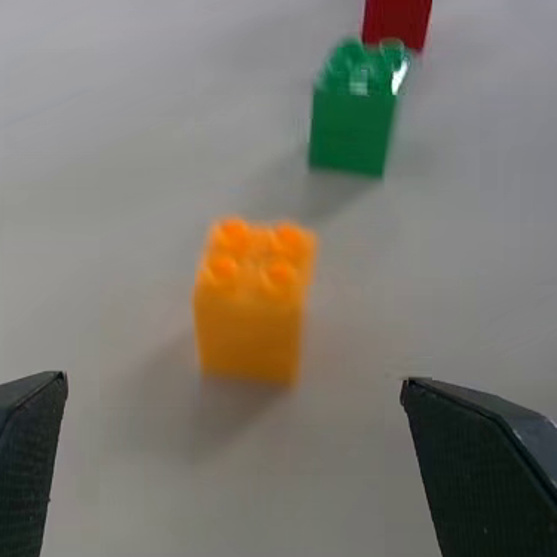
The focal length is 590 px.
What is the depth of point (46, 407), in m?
0.09
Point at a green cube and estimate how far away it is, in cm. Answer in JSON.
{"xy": [361, 77], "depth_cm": 24.1}
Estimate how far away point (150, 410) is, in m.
0.19
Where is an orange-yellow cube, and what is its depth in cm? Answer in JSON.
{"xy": [256, 274], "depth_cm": 17.4}
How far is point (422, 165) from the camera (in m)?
0.24
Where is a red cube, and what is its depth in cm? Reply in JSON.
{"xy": [400, 28], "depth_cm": 30.1}
